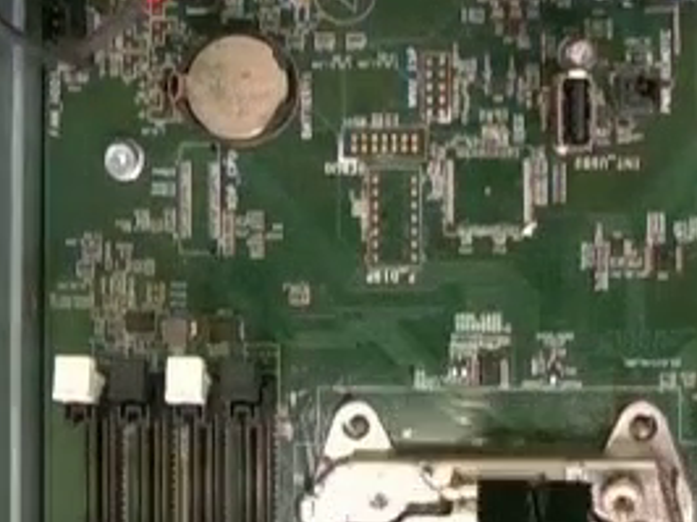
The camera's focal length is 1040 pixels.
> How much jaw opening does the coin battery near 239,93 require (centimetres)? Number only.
2.0
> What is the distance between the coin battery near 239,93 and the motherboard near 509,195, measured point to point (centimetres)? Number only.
5.6
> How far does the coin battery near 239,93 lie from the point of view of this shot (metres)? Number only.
0.200
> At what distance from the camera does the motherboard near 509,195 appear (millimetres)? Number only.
204
